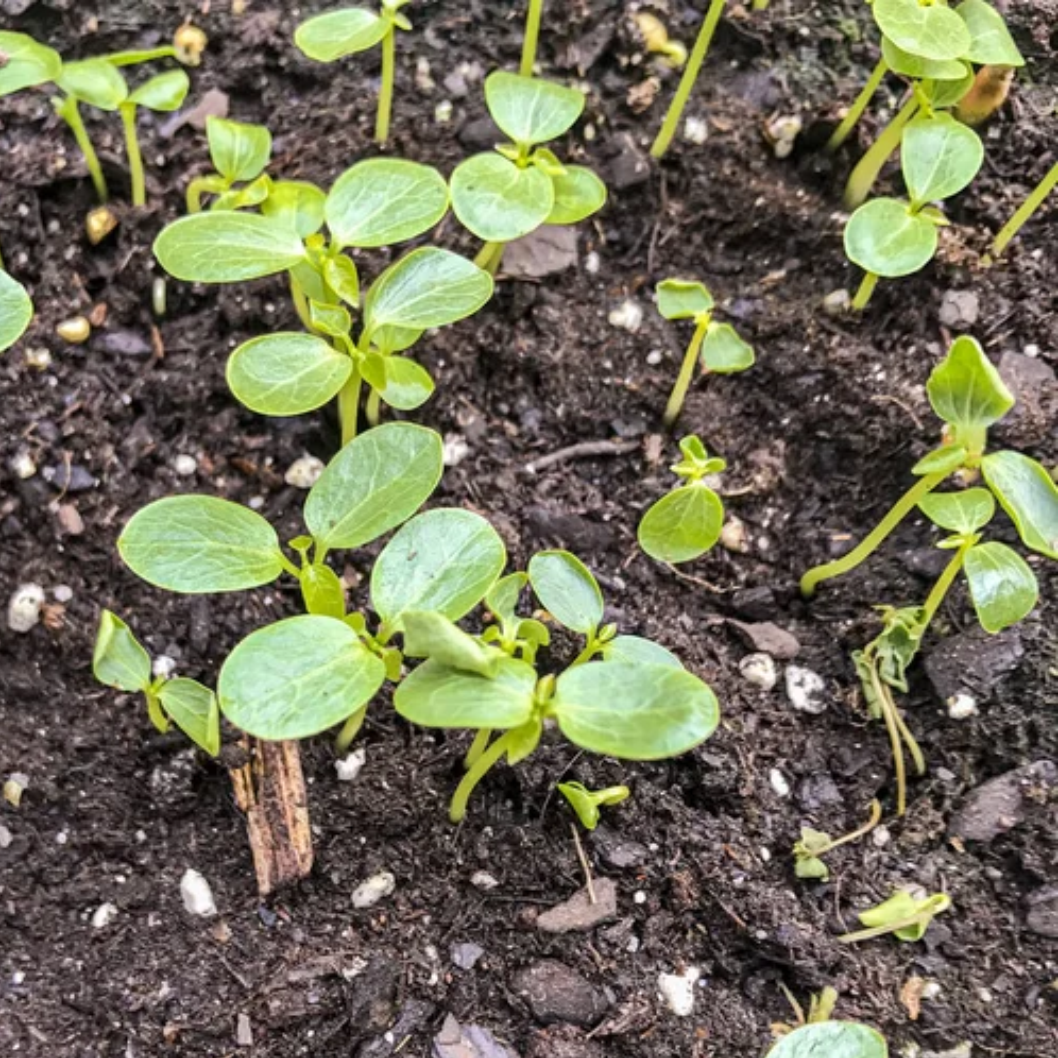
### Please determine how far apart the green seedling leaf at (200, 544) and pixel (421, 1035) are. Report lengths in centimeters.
8.1

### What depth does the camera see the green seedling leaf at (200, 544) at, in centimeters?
26.8

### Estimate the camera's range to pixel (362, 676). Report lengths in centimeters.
25.1

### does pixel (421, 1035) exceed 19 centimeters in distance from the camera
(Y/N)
Y.

